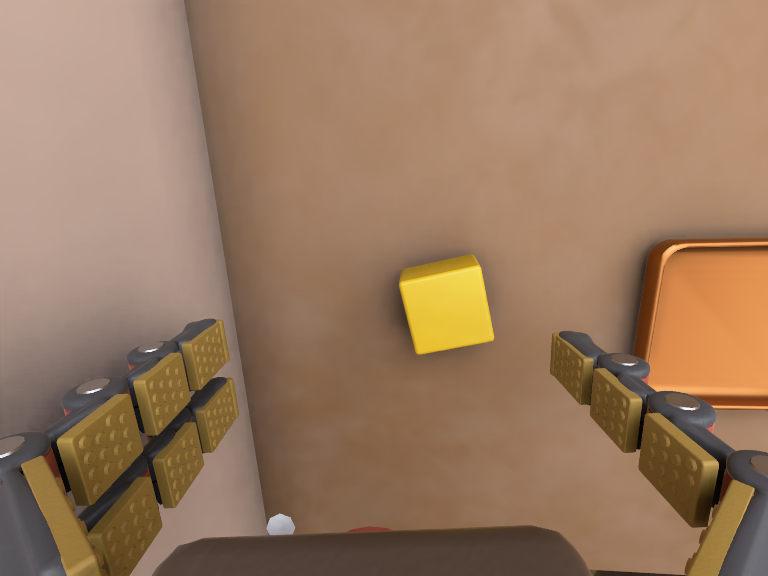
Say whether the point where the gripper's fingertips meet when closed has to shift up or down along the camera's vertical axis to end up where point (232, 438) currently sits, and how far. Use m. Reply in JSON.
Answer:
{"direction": "down", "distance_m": 0.058}

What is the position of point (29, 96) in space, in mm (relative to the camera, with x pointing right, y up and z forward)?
(-102, 55, 115)

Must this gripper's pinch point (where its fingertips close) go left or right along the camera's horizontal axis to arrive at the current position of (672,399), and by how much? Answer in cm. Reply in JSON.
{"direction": "right", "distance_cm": 7.6}

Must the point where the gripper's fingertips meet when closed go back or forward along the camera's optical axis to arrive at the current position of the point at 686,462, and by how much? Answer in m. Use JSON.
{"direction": "back", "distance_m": 0.076}

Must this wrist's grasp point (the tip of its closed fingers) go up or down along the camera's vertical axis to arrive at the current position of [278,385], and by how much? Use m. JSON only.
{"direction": "down", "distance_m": 0.031}

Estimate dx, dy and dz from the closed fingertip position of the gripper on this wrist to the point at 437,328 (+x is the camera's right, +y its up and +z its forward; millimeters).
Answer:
(24, 10, 30)

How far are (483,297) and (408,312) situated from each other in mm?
37

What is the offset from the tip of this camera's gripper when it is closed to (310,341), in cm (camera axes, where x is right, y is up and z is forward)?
(-4.6, -0.2, 7.0)

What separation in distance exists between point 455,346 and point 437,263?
1.73 inches

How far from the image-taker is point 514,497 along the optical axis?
25.5cm

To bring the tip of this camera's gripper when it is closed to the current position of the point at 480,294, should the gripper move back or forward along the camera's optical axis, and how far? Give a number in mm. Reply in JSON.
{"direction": "forward", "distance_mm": 23}

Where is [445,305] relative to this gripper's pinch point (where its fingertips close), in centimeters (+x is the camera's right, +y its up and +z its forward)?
(2.7, 2.1, 2.6)

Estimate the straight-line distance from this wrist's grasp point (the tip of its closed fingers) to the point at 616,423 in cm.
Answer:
8.3

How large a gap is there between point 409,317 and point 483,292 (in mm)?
38

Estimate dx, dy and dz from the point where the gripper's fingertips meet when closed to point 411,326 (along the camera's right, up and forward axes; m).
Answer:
(0.011, 0.011, 0.031)

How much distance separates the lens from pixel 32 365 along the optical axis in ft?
0.376

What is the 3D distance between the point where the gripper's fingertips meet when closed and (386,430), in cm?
10.2

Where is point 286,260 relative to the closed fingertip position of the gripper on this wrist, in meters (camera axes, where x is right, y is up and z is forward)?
(-0.057, 0.045, 0.057)

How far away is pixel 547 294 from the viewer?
215 mm

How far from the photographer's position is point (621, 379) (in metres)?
0.122
